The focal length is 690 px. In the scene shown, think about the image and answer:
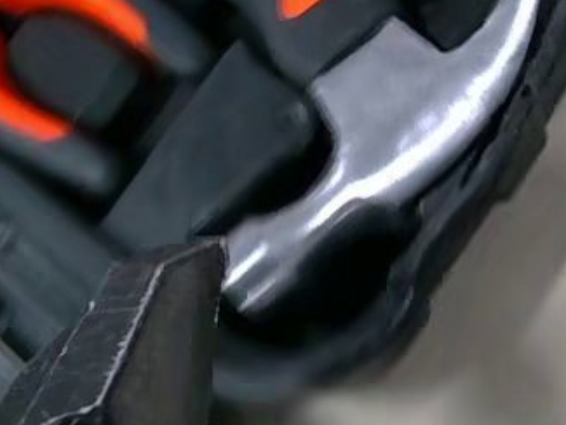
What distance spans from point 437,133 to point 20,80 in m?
0.113

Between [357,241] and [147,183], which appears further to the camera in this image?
[147,183]

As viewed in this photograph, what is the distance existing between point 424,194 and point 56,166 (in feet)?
0.291

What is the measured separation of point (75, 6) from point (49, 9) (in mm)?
11

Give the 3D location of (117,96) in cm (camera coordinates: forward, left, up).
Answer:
(17.2, 3.8, 2.7)

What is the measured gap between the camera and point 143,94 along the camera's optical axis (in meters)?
0.174

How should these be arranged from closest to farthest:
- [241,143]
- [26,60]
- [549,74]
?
[549,74] → [241,143] → [26,60]

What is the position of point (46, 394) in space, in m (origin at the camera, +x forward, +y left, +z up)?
(0.063, 0.020, -0.016)

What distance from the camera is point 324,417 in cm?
13.2

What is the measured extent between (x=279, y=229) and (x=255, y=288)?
0.041 ft

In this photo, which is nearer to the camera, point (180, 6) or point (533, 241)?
point (533, 241)

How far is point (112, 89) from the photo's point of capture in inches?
6.79

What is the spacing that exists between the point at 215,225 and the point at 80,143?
0.141 feet

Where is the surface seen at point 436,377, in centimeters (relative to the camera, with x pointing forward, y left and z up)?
(12.8, -2.9, -3.1)

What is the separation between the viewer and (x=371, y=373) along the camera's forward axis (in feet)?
0.437

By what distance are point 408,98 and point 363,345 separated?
4.9cm

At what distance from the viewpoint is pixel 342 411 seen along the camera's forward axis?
13.2 centimetres

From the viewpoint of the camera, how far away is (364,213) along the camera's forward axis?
13.1cm

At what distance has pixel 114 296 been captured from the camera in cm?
7.7

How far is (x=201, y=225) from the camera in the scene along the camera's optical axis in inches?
5.83

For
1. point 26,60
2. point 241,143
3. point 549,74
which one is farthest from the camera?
point 26,60

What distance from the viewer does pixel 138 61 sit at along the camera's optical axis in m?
0.175

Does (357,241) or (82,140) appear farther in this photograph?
(82,140)
